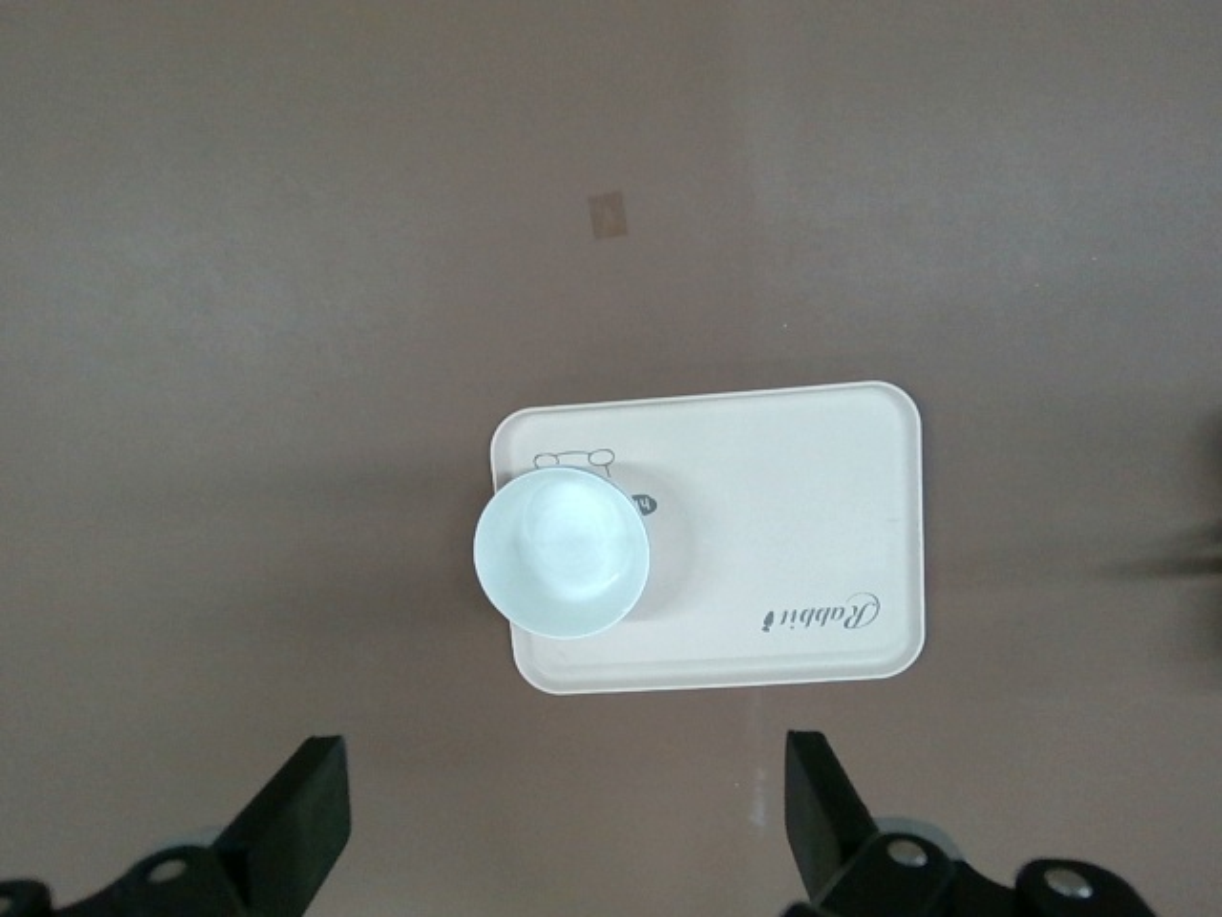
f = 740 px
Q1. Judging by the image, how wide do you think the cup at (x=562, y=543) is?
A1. 12.0 centimeters.

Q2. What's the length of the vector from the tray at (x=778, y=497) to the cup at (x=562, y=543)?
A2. 16.1 centimeters.

